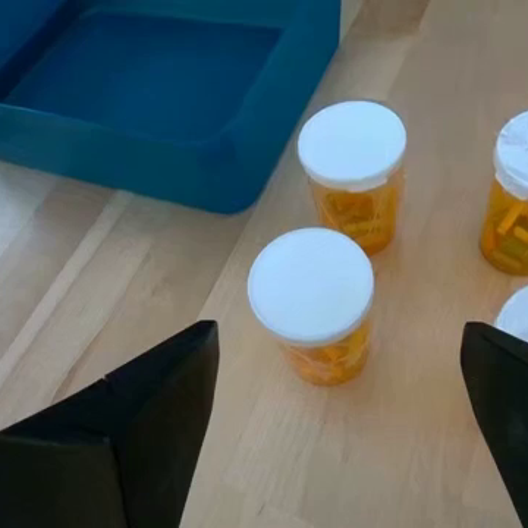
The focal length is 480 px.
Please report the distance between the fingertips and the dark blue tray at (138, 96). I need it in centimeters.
30 cm
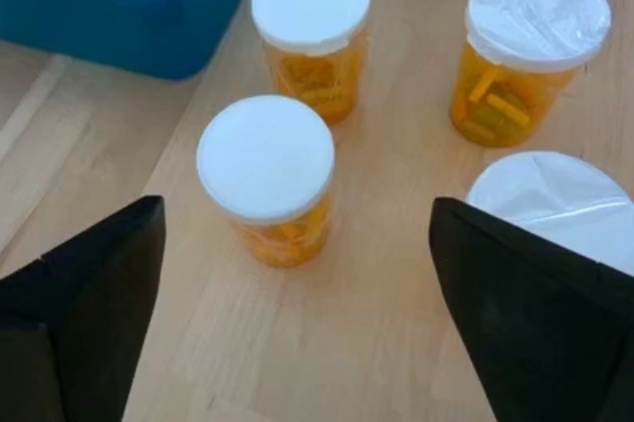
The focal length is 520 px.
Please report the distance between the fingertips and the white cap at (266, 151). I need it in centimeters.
6 cm
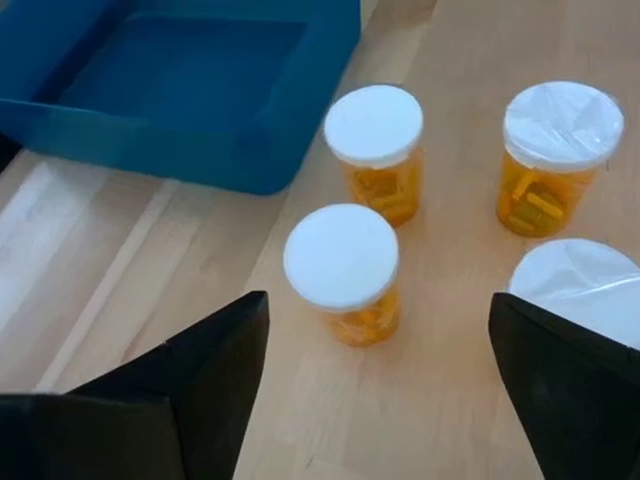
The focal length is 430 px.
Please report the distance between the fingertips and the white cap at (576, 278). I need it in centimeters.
8 cm
